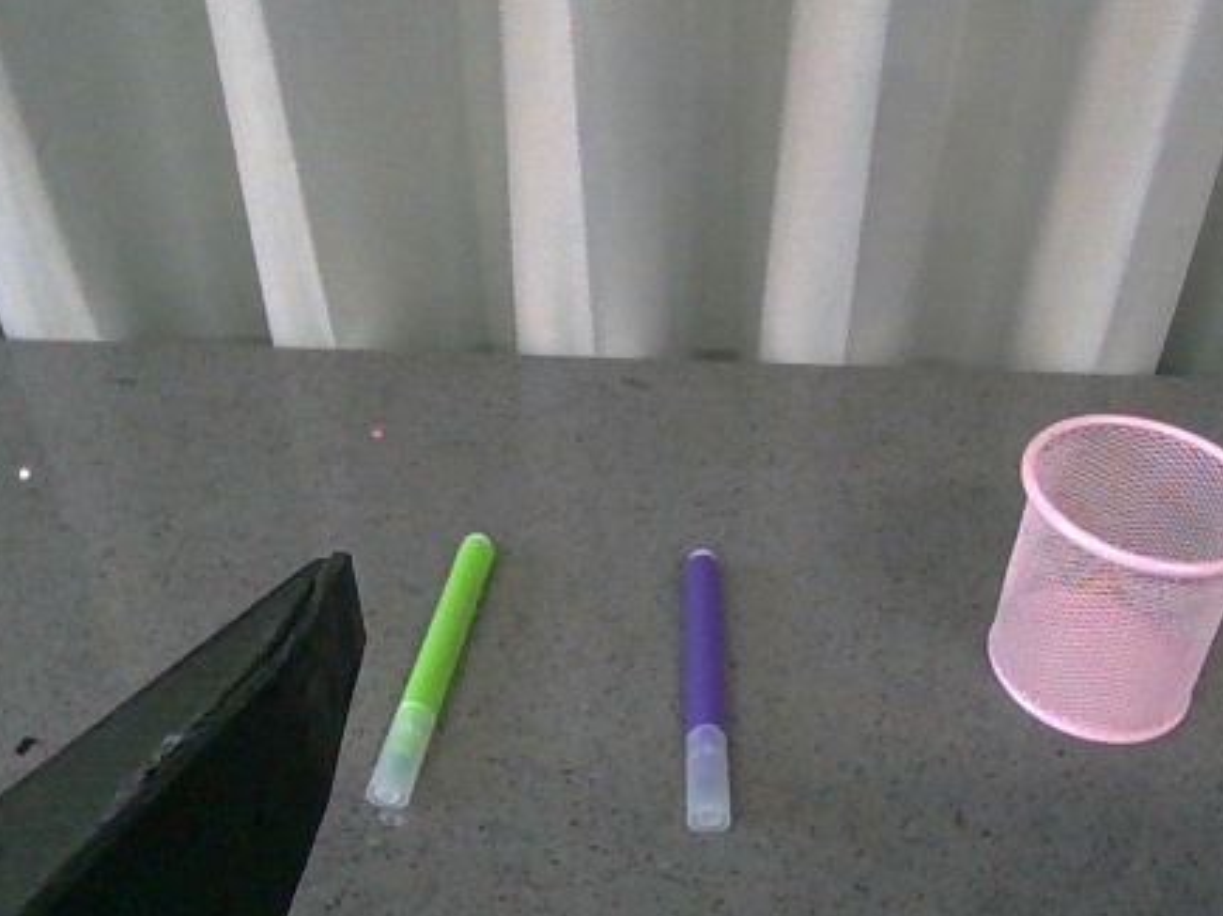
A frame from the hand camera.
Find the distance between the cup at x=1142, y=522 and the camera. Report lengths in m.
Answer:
approx. 0.463 meters
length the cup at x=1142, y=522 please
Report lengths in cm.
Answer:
approx. 12.7 centimeters
